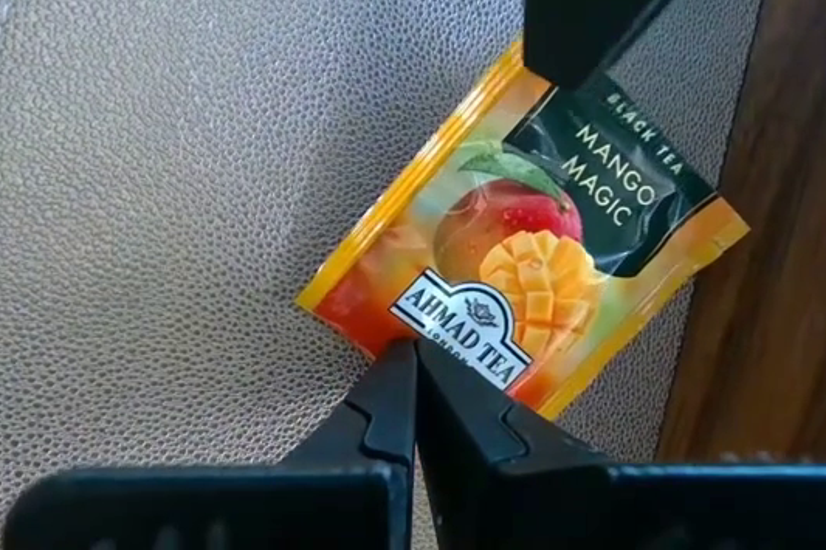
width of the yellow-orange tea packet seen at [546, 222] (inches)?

2.3 inches.

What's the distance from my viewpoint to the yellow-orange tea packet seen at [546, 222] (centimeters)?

9.6 centimeters.

